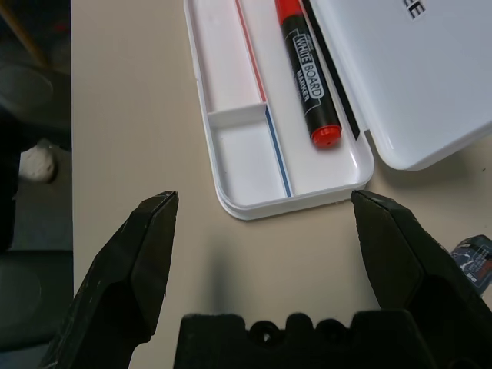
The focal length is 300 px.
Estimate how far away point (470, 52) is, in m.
0.128
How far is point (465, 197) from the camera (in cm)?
16.8
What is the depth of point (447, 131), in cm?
13.4
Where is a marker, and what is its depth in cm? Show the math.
Location: (320, 113)
Opposite edges: (293, 76), (321, 68)
Span in the image = √((321 − 293)² + (76 − 68)²) = 29 px
True span ≈ 1.7 cm
Distance = focal length × true span / span in the image = 300 × 1.7 / 29 = 17.6 cm
